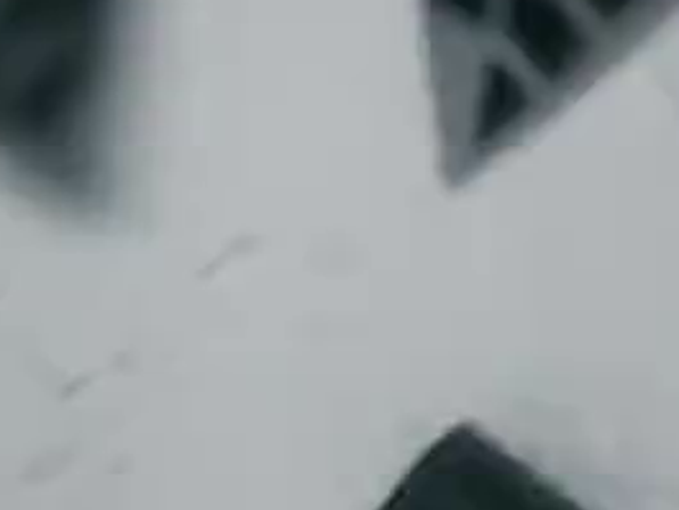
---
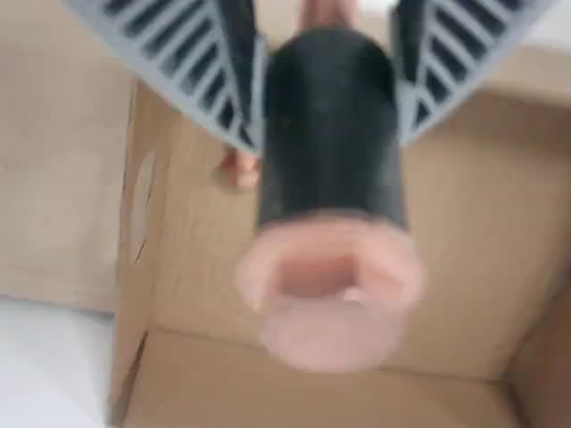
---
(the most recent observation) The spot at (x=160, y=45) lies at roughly 9.2 cm from the camera.
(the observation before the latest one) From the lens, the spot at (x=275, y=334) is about 22.5 cm away.
